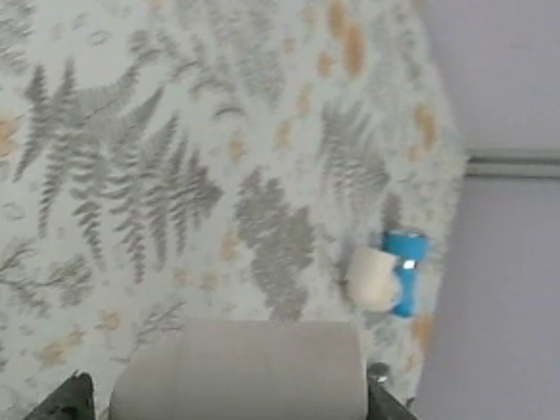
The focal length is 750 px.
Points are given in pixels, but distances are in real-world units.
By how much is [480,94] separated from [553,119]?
0.287ft

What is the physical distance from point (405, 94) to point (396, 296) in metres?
0.20

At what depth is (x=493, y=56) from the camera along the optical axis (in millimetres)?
781

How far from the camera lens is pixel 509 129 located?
2.933ft

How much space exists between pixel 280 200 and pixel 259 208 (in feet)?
0.09

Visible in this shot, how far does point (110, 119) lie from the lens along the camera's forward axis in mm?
354

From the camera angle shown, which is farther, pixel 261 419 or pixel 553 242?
pixel 553 242

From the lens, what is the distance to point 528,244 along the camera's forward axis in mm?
907

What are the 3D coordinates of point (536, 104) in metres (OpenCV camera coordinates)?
(0.273, -0.110, 0.840)

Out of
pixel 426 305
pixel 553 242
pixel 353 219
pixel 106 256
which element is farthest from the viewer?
pixel 553 242

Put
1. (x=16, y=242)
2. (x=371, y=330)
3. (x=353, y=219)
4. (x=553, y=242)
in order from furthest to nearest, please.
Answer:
(x=553, y=242), (x=371, y=330), (x=353, y=219), (x=16, y=242)

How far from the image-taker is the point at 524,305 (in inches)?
34.40

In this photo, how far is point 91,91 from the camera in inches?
13.43

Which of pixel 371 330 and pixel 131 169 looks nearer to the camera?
pixel 131 169

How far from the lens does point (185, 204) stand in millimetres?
411

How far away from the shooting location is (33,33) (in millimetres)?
309

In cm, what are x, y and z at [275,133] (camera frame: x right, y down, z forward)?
(-0.4, -4.9, 49.8)

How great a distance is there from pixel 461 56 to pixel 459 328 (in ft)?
1.01

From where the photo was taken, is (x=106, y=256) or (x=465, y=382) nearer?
(x=106, y=256)

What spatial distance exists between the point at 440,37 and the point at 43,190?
546mm

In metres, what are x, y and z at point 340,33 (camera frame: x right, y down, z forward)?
(0.044, -0.129, 0.579)

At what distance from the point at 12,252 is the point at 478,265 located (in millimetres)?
707

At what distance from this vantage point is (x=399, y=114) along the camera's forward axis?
707 millimetres
